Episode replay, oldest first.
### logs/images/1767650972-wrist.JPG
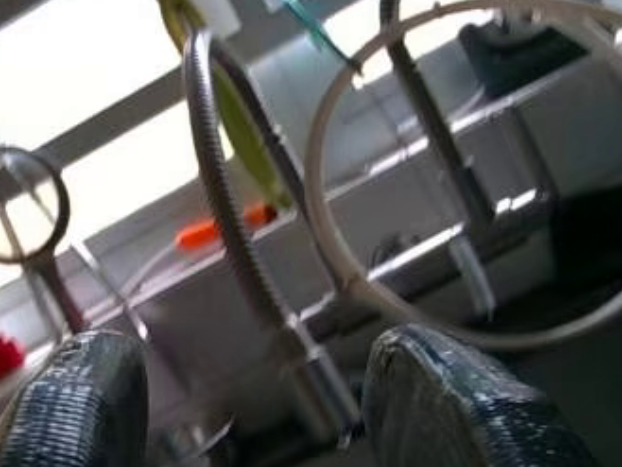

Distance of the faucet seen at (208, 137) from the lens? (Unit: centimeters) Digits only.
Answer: 34.8
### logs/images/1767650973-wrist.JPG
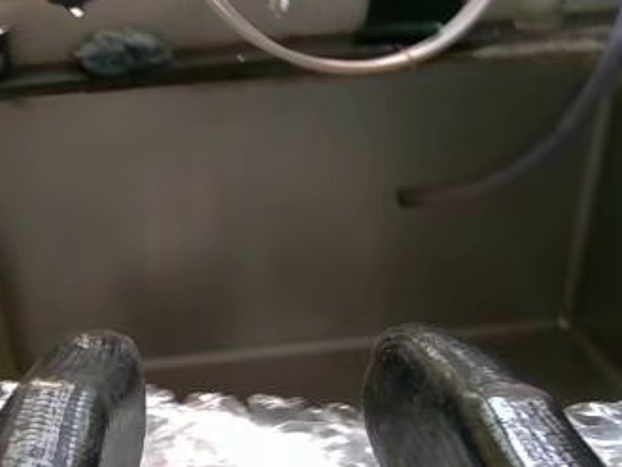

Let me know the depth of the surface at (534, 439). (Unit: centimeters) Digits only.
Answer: 6.9
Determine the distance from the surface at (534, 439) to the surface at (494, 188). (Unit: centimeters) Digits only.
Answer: 53.7
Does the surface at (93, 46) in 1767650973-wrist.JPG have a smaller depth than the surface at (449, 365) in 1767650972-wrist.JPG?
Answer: Nope.
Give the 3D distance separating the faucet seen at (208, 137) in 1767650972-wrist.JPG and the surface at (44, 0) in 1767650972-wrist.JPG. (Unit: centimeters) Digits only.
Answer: 28.1
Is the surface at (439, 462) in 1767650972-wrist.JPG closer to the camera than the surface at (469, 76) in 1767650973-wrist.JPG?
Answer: Yep.
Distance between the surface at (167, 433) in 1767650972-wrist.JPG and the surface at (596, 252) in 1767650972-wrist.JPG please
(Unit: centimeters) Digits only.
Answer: 32.5
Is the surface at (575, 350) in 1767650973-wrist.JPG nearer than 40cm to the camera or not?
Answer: Nope.
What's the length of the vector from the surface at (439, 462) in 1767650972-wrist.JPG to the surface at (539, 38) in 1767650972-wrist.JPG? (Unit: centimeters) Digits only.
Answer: 55.0
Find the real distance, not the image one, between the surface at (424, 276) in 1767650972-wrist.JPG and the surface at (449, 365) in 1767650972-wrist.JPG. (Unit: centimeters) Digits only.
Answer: 43.0
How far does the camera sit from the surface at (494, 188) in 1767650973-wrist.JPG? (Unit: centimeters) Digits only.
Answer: 59.1
